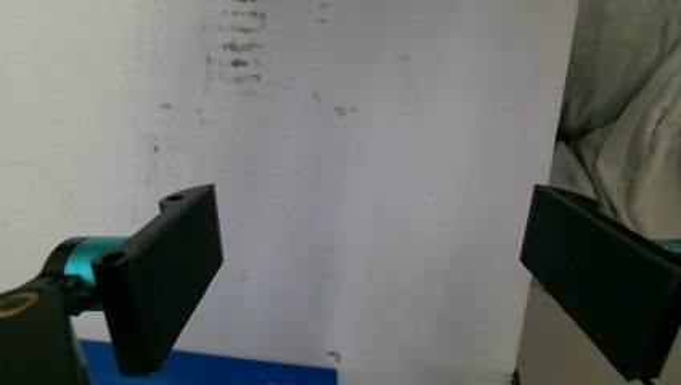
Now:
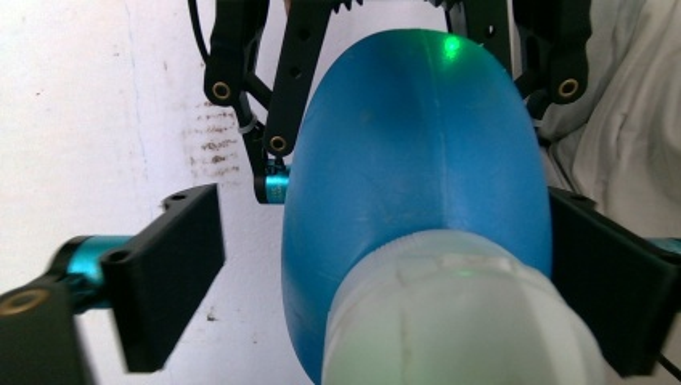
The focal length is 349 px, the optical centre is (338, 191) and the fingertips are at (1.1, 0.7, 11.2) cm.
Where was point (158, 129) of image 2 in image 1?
[176, 17]
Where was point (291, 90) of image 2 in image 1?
out of view
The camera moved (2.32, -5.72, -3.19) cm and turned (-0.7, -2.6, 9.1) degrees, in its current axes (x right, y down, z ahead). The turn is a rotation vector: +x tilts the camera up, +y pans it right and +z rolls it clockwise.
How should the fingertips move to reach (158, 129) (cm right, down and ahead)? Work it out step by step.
Match in image 1: (176, 17)
Lens distortion: small
Without the rotation = (176, 17) rotated by (0.7, 2.6, -9.1) degrees = (169, 42)
Disparity in y = 42 − 129 = -87 px
Pixels from centre = 42 − 191 = -149 px
Depth = (focal length × move down − pixels from centre × move ahead) / disparity = (349 × (-5.72) − (-149) × (-3.19)) / (-87) = (-1996.28 − 475.31) / (-87) = -2471.59 / (-87) = 28.4 cm
Right of the camera ≈ -14.8 cm
Down from the camera ≈ -5.1 cm
Offset = (right, down, depth) − fingertips = (-14.8, -5.1, 28.4) − (1.1, 0.7, 11.2) = (-15.9, -5.8, 17.2) cm
Is that point where the fingertips would close? no
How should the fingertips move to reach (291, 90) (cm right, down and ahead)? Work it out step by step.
Match in image 1: out of view, so can't triangulate
Depth ≈ 12.6 cm
Right of the camera = (x − centre x) × depth / focal length = (291 − 338) × 12.6 / 349 = -1.7 cm
Down from the camera = (y − centre y) × depth / focal length = (90 − 191) × 12.6 / 349 = -3.6 cm
Offset = (right, down, depth) − fingertips = (-1.7, -3.6, 12.6) − (1.1, 0.7, 11.2) = (-2.8, -4.3, 1.4) cm
Is that point where the fingertips would close? no
